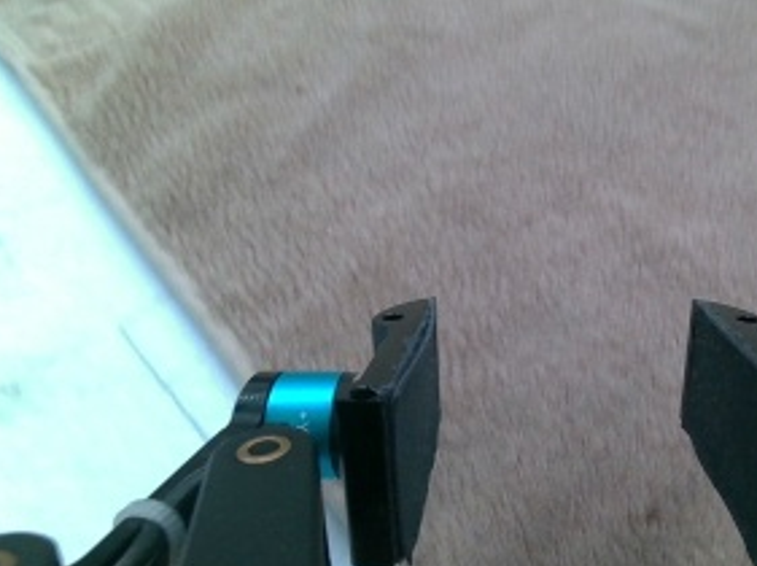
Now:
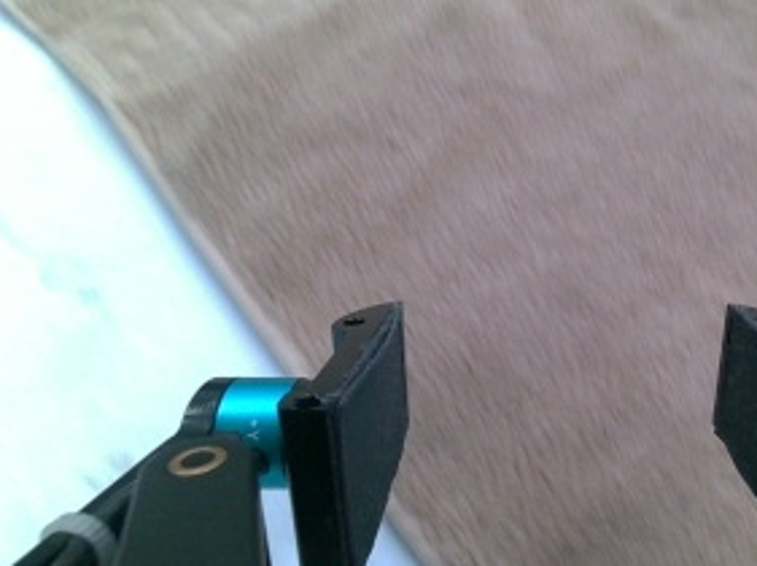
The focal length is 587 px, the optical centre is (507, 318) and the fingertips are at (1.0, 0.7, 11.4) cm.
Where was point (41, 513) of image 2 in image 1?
out of view
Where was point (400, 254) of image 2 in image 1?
[299, 186]
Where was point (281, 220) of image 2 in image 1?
[182, 160]
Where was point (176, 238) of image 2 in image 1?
[81, 185]
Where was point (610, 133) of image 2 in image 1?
[517, 64]
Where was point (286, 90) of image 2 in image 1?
[199, 48]
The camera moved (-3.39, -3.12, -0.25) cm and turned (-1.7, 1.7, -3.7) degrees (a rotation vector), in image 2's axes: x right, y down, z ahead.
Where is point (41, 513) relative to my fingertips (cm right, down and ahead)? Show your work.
In image 1: out of view, so can't triangulate
Depth ≈ 13.3 cm
Right of the camera ≈ -10.7 cm
Down from the camera ≈ 4.5 cm
From the fingertips = (right, down, depth) − fingertips = (-10.7, 4.5, 13.3) − (1.0, 0.7, 11.4) = (-11.7, 3.8, 1.9) cm
Would the fingertips close on that exact spot? no
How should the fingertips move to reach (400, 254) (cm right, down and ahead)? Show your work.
In image 1: (299, 186)
Lens distortion: small
Corrected for the turn = (299, 186) rotated by (1.7, -1.7, 3.7) degrees = (287, 152)
Parallax in x = 287 − 400 = -113 px
Pixels from centre = 287 − 507 = -220 px
Depth = (focal length × move right − pixels from centre × move ahead) / parallax = (587 × (-3.39) − (-220) × (-0.25)) / (-113) = (-1989.93 − 55) / (-113) = -2044.93 / (-113) = 18.1 cm
Right of the camera = (x − centre x) × depth / focal length = (400 − 507) × 18.1 / 587 = -3.3 cm
Down from the camera = (y − centre y) × depth / focal length = (254 − 318) × 18.1 / 587 = -2.0 cm
From the fingertips = (right, down, depth) − fingertips = (-3.3, -2.0, 18.1) − (1.0, 0.7, 11.4) = (-4.3, -2.7, 6.7) cm
Would the fingertips close on that exact spot? no
